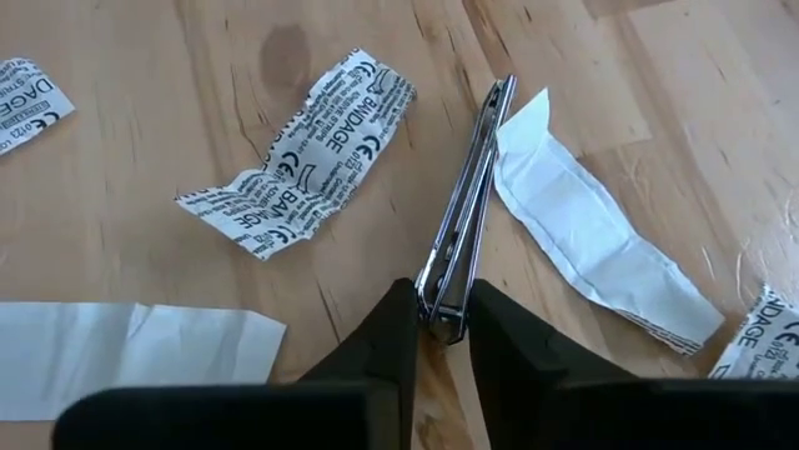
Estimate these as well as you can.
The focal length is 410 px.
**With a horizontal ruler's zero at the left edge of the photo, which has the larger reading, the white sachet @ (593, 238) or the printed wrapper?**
the white sachet

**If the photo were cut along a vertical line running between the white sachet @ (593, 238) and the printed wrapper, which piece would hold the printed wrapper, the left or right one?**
left

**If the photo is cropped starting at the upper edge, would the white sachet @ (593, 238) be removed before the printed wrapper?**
no

